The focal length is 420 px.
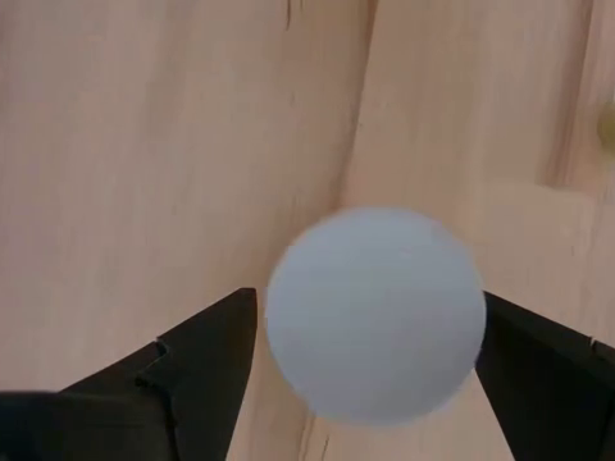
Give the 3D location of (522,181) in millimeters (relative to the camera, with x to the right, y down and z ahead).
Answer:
(80, -18, 150)

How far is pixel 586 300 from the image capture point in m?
0.148

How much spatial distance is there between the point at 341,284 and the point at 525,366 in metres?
0.039

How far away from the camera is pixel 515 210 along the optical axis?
14.9 centimetres

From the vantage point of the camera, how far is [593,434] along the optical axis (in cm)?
6.0

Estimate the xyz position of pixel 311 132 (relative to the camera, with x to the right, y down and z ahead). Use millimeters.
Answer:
(2, -36, 152)

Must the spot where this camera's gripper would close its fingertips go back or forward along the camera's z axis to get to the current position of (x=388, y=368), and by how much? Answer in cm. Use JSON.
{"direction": "back", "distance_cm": 2.3}

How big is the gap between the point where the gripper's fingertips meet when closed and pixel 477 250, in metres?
0.063

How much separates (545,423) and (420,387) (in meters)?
0.023

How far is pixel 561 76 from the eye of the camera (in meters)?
0.150

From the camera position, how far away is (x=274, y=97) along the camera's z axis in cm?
15.3

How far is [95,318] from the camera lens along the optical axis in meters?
0.153

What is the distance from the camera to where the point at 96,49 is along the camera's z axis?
6.10 inches

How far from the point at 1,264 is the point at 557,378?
0.176 metres

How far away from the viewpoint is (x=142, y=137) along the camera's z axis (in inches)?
6.05

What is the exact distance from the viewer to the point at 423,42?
5.98 inches

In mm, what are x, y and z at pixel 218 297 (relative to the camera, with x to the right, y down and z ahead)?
(-32, 24, 152)

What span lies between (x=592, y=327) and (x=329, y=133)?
0.121m

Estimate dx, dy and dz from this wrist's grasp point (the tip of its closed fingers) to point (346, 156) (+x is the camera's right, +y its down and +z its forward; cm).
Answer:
(-0.1, -4.6, 4.3)

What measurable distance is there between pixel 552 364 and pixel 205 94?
13.7 centimetres

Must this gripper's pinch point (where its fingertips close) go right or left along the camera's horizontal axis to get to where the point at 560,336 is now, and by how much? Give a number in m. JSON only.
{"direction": "right", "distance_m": 0.031}

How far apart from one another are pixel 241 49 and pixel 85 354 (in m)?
0.125
